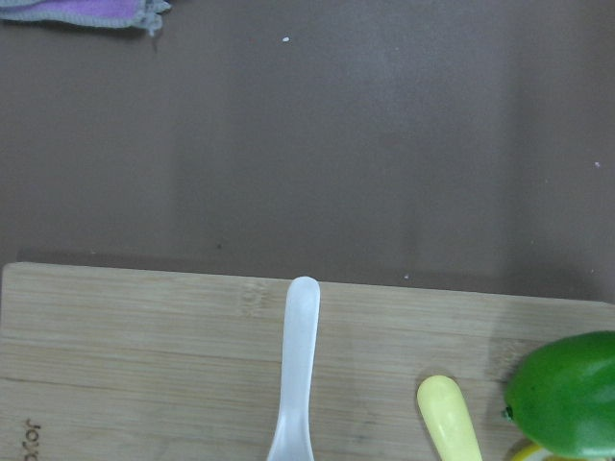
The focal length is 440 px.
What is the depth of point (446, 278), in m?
0.243
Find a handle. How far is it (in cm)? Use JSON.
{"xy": [443, 407], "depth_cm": 21.7}
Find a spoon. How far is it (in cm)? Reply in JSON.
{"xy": [291, 446], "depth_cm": 21.9}
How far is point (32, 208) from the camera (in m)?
0.262
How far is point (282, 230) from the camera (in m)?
0.250
